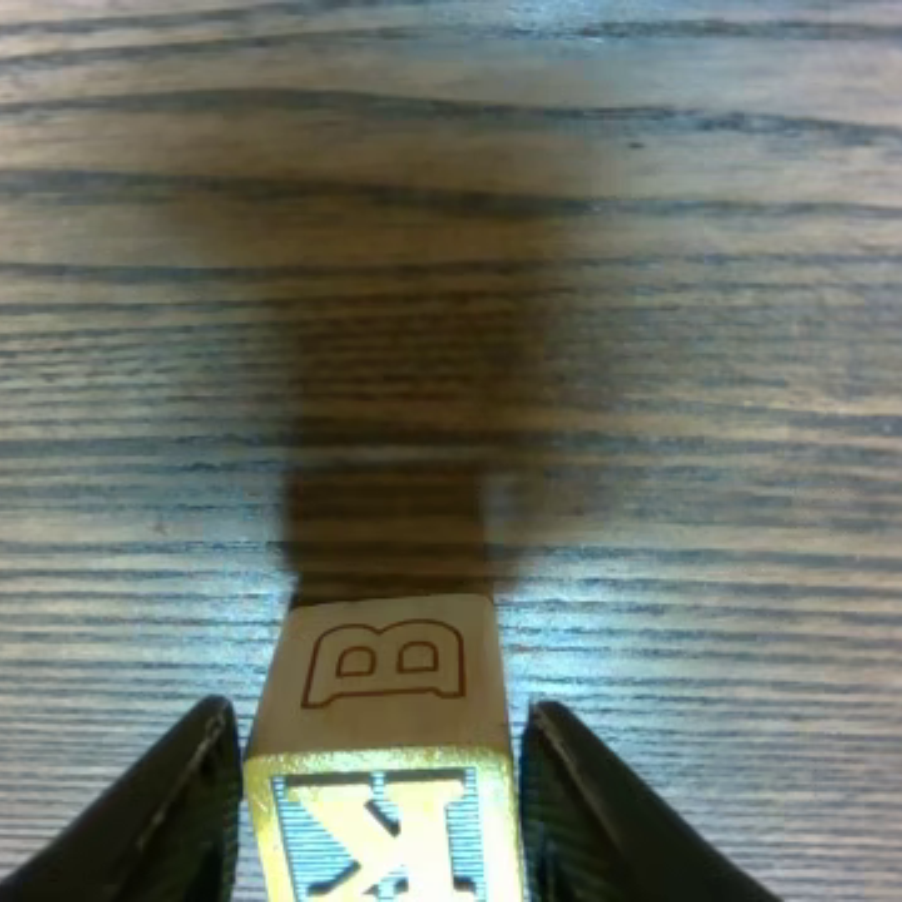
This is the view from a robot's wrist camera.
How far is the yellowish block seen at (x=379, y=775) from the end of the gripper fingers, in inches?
About 0.3 inches from the yellowish block seen at (x=379, y=775).

